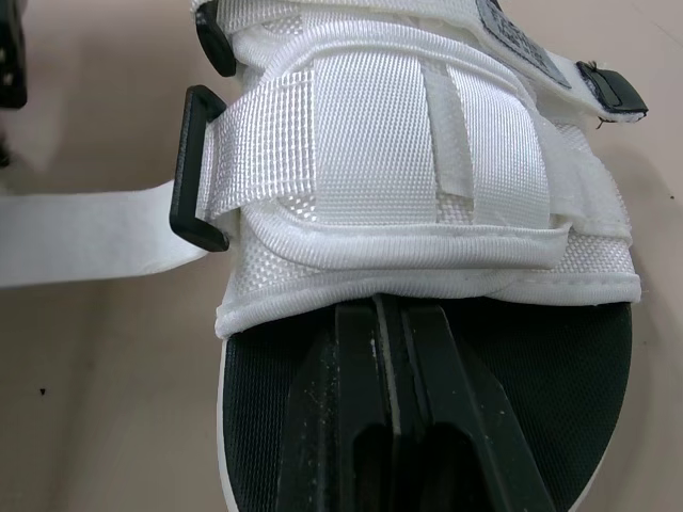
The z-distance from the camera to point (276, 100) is 3.2 inches.
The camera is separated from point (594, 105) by 5.1 inches.
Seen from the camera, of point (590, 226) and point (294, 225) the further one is point (590, 226).
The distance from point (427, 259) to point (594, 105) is 3.8 inches.
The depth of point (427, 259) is 2.9 inches.
